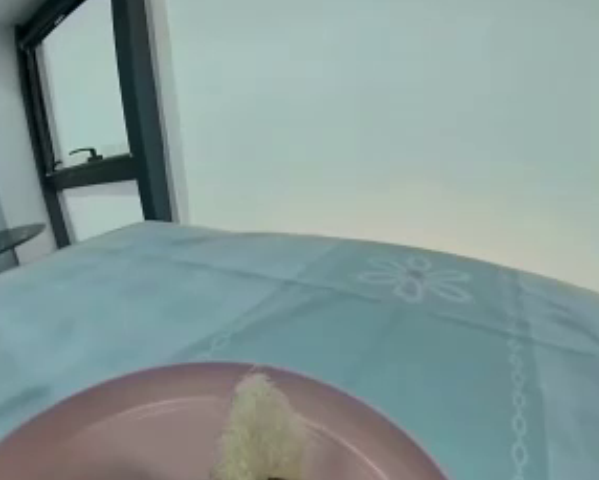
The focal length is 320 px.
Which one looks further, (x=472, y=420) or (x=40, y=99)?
(x=40, y=99)

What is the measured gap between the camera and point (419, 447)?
0.443ft

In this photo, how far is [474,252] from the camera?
2.567 ft

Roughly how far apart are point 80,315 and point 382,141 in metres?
0.771

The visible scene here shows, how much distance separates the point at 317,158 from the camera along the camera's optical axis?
0.918 m

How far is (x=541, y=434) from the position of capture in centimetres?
16.8

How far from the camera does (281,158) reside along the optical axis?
0.970m

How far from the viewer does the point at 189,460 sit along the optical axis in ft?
0.474

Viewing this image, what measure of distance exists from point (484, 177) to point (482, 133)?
0.331ft

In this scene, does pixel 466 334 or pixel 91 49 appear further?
pixel 91 49

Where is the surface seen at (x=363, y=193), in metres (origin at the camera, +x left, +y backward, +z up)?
(-0.173, -0.883, 0.127)

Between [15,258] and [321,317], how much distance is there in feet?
6.046

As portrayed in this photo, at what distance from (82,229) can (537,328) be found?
191.4 cm

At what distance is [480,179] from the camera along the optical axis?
2.424ft

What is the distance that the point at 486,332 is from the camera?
0.295 meters

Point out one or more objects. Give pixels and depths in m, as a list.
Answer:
- plate (109, 443): 0.144 m

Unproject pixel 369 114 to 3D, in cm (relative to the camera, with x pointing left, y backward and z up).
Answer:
(-18.0, -82.4, 32.3)
